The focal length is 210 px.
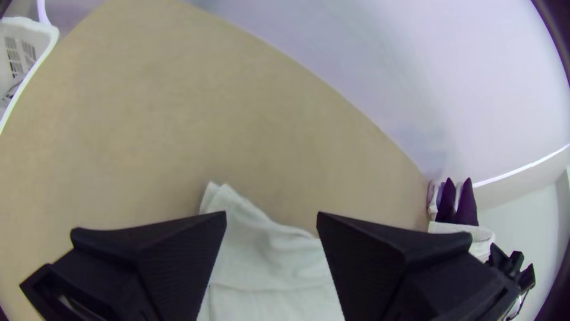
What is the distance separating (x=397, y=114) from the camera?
472 mm

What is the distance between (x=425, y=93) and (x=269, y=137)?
0.434 m

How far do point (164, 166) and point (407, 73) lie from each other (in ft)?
1.606

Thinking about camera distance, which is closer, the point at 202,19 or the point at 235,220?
the point at 235,220

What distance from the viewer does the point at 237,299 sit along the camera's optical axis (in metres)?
0.170

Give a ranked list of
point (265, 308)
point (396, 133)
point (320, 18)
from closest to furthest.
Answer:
point (265, 308) → point (320, 18) → point (396, 133)

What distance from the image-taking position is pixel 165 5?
210 mm

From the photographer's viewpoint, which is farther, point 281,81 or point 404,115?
point 404,115

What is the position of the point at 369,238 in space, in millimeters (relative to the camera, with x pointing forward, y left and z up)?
(59, -33, -24)

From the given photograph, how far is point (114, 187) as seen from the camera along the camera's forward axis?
0.142 metres

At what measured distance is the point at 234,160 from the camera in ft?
0.701

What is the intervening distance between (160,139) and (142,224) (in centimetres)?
8.2

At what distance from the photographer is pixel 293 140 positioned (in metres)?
0.265

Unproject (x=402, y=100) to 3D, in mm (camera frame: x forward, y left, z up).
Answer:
(427, -338, 162)

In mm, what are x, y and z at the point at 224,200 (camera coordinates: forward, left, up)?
(193, 45, -35)

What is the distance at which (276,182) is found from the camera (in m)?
0.235

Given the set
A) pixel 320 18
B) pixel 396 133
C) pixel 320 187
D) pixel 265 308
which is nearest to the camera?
pixel 265 308

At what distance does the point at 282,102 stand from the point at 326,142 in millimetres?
89

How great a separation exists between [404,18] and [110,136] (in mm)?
475

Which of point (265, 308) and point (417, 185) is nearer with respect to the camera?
point (265, 308)

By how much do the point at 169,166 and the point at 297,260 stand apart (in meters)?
0.171

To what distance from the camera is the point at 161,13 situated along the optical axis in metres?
0.205

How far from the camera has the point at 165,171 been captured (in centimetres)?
17.2
